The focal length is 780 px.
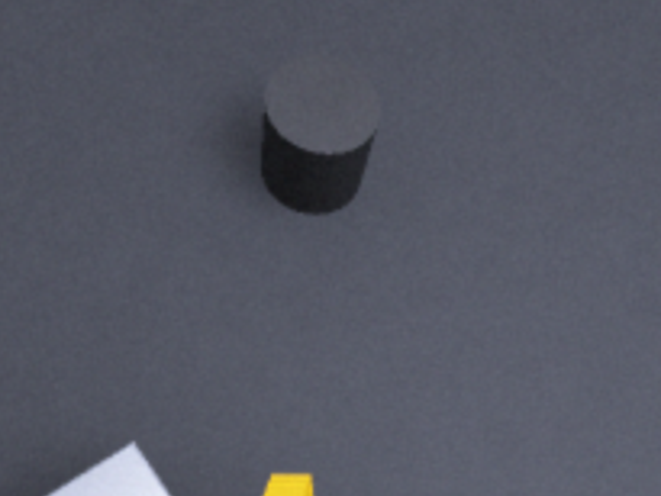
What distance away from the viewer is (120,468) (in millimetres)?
231

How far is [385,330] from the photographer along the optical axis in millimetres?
319

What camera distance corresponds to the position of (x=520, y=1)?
1.316ft

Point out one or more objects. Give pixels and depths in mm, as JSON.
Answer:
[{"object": "cylinder", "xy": [317, 133], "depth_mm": 296}]

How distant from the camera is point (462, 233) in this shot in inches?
13.45
